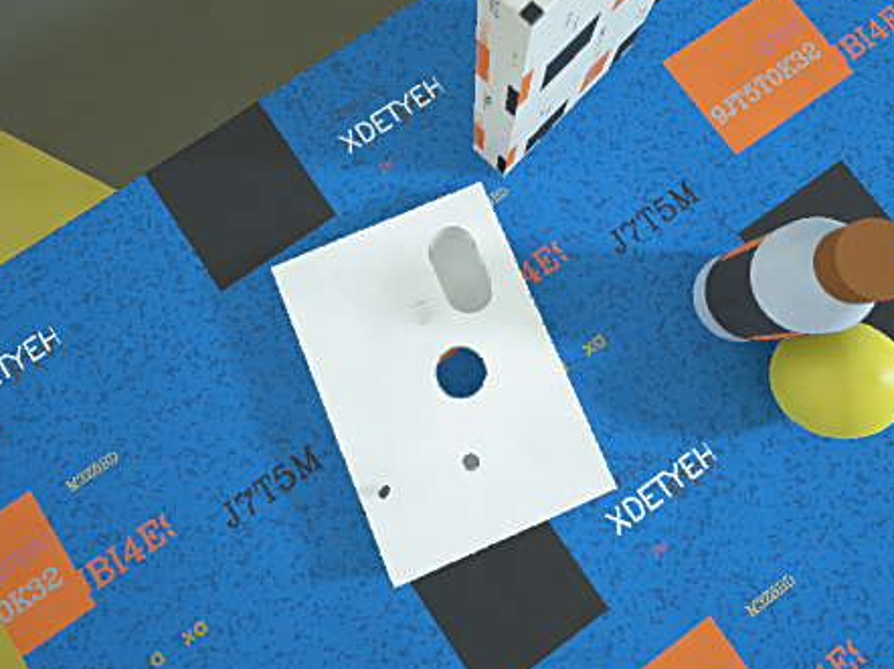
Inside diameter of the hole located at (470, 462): 0.9 centimetres
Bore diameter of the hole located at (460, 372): 2.7 centimetres
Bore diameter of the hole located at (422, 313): 1.2 centimetres
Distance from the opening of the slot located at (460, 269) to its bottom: 1.8 centimetres
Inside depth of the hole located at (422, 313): 0.3 centimetres
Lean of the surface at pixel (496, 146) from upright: 0°
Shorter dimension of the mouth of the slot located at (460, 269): 2.5 centimetres
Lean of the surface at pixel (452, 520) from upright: 90°
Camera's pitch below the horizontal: 86°
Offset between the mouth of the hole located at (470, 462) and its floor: 0.9 centimetres
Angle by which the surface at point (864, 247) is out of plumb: 90°
